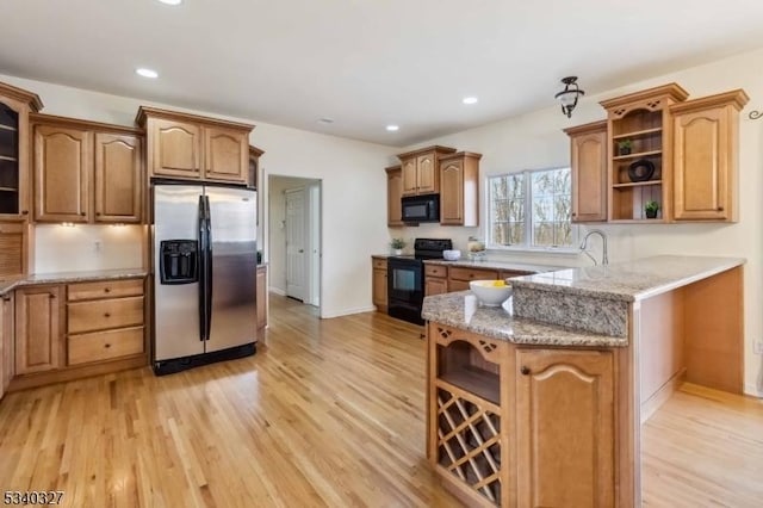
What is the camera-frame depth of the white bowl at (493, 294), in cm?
214.3
